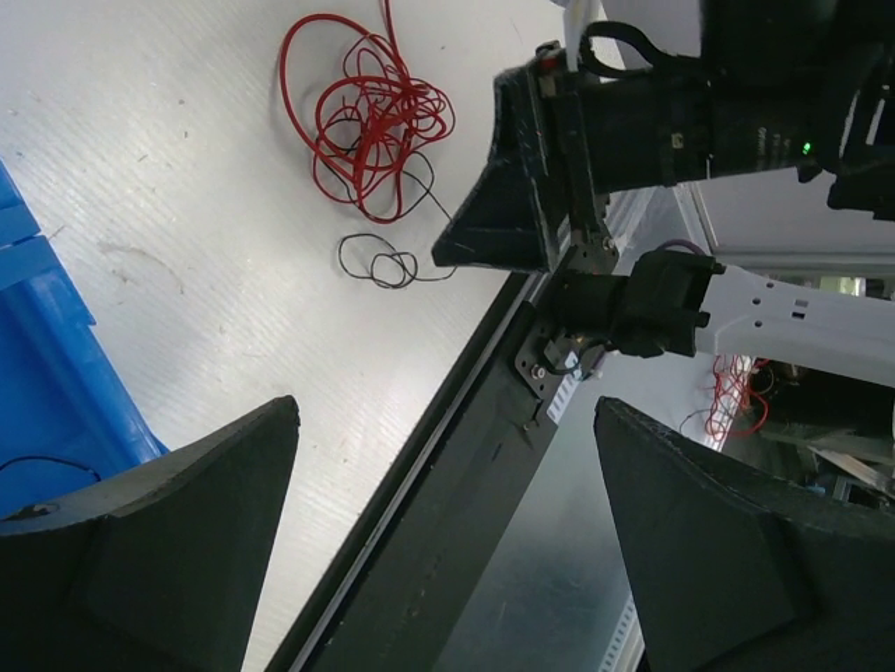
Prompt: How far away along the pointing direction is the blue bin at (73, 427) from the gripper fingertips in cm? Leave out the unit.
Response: 5.9

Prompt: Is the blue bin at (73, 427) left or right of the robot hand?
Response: left

